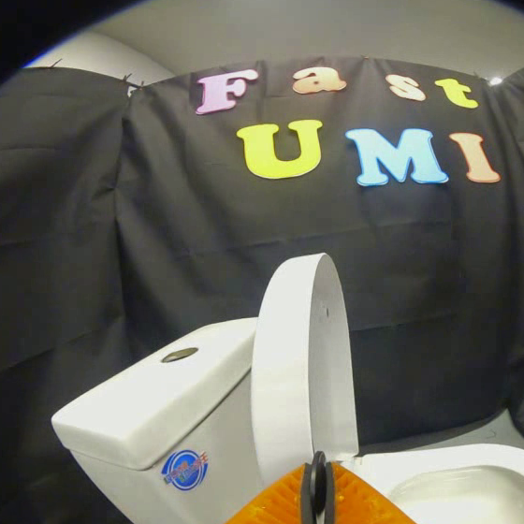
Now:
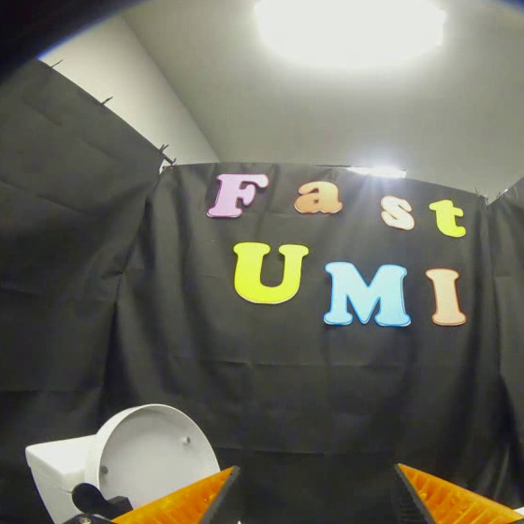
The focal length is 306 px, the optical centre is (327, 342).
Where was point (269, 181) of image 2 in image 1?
[258, 74]
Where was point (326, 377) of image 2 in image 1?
[374, 244]
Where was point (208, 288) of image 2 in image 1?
[218, 176]
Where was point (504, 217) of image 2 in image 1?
[513, 95]
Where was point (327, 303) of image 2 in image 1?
[357, 166]
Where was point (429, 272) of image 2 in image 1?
[452, 136]
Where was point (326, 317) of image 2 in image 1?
[359, 180]
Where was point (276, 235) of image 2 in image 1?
[281, 115]
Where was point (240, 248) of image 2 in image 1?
[244, 132]
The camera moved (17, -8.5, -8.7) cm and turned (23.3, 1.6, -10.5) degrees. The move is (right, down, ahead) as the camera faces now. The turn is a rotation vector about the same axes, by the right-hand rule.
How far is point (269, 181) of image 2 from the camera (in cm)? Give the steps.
In image 1: (258, 74)
Lens distortion: too large to triangulate
Estimated depth ≈ 142.4 cm
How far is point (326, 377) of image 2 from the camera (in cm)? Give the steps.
In image 1: (374, 244)
Lens distortion: too large to triangulate
Estimated depth ≈ 117.8 cm
